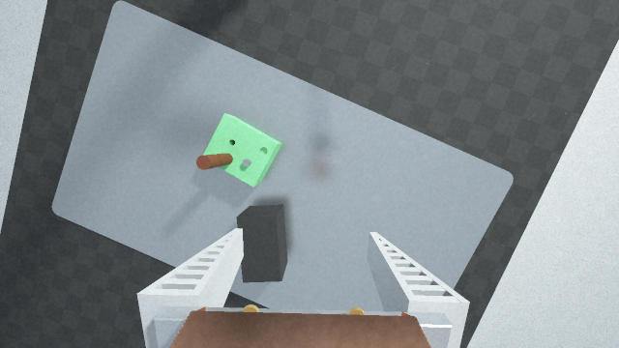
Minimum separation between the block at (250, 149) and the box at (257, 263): 0.04 metres
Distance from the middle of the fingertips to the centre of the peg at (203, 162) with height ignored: 0.13 metres
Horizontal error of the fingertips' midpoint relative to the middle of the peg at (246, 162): 0.10 metres
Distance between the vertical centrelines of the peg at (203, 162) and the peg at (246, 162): 0.03 metres
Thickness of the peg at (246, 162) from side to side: 0.01 metres
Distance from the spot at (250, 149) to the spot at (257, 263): 0.15 metres
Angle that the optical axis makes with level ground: 83°
